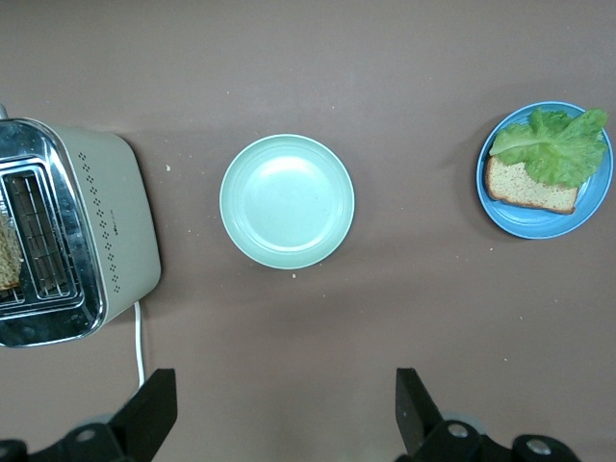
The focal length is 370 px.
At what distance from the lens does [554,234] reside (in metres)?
0.556

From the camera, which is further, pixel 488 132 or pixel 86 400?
pixel 86 400

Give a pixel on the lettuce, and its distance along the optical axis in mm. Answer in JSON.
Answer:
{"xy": [558, 144], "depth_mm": 518}

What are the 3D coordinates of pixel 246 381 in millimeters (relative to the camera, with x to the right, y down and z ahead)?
(-108, 246, 623)

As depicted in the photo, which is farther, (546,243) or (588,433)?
(588,433)

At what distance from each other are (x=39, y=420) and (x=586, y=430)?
93.8cm

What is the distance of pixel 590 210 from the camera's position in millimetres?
547

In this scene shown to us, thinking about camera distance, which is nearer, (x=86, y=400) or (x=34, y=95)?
(x=34, y=95)

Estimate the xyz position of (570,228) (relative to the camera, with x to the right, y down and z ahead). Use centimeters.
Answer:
(38.8, -1.0, 55.3)

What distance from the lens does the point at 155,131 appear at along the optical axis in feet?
1.813

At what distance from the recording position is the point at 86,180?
41.3 cm

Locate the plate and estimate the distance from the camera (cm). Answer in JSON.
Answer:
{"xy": [539, 228], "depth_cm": 56.0}

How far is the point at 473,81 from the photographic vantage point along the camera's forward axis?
1.767 feet

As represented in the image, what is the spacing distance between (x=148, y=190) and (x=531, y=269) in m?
0.610

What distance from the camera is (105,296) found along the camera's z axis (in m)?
0.420

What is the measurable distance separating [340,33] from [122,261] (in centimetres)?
42.7

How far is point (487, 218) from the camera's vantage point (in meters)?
0.574

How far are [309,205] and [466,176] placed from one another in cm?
24.1

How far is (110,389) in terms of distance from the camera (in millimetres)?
626
